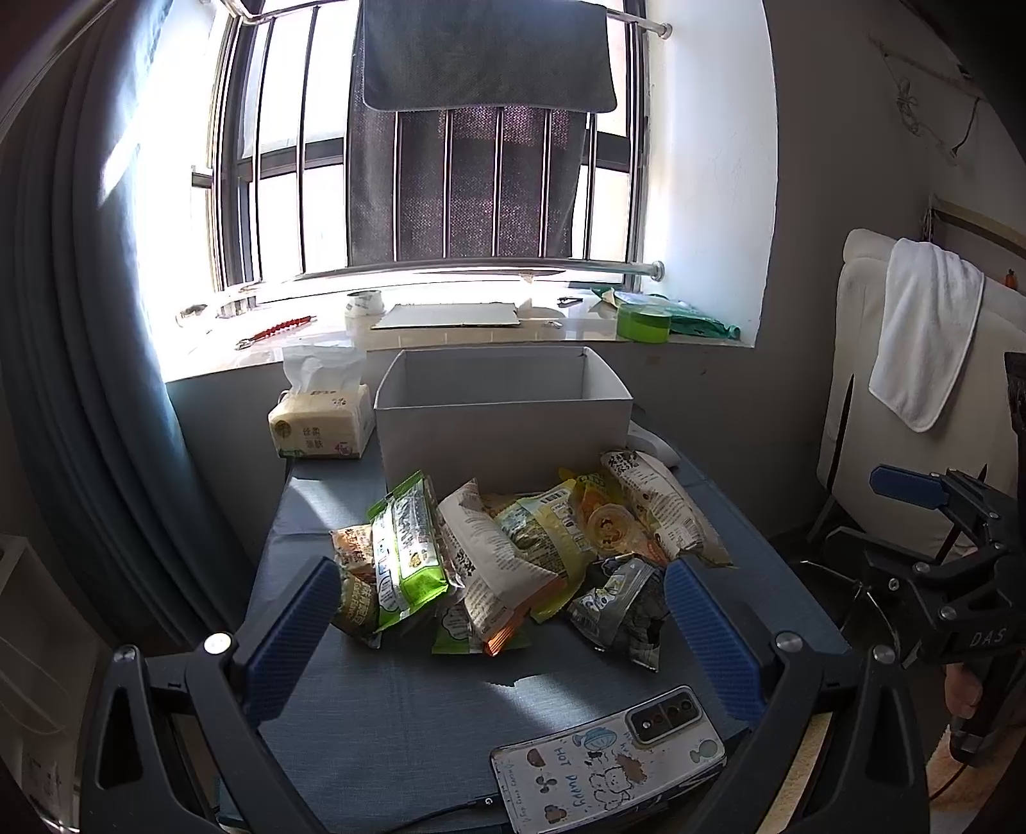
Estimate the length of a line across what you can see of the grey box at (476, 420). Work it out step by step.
Physical span ~ 28.2 cm
Edge pixels: (377, 427), (630, 411)
Span in pixels = sqrt((630 - 377)**2 + (427 - 411)**2) = 254 px
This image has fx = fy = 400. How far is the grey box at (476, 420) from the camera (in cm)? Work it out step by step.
Depth = focal length * physical span / span in pixels = 400 * 28.2 / 254 = 44.4 cm
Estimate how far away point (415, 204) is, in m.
0.841
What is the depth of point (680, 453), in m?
0.561
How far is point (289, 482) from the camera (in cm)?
47.2
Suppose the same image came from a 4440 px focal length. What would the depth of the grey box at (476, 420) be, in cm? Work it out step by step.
Depth = focal length * physical span / span in pixels = 4440 * 28.2 / 254 = 492.9 cm
